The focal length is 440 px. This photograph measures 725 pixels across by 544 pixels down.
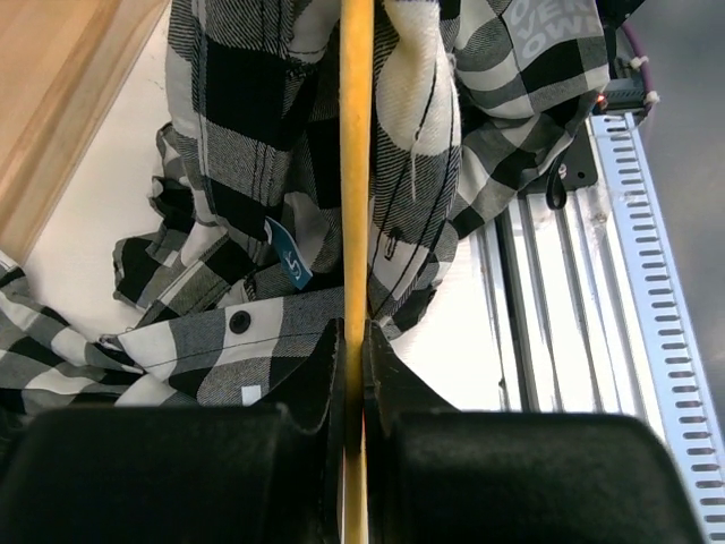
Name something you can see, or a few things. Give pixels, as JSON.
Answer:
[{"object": "hanger", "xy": [356, 136]}]

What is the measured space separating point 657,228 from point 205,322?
36.6 cm

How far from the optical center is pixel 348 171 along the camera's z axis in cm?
10.4

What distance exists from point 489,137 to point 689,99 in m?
0.196

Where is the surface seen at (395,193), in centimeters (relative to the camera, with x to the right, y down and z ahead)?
(1.0, -2.5, 13.3)

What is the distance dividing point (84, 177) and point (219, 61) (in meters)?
0.371

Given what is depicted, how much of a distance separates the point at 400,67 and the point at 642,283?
0.338 meters

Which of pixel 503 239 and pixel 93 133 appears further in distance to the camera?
pixel 93 133

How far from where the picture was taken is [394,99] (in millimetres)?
112

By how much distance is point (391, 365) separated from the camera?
0.101 metres

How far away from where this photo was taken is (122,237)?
15.81 inches

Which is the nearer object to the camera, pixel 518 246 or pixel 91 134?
pixel 518 246

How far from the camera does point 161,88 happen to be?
45.0 cm

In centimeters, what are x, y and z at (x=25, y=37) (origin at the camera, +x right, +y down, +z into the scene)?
(-36.7, -25.8, 47.4)

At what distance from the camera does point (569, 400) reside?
0.336 m

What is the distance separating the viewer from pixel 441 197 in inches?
5.30

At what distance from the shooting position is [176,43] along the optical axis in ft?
0.444

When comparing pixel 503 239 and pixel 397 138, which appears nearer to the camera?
pixel 397 138
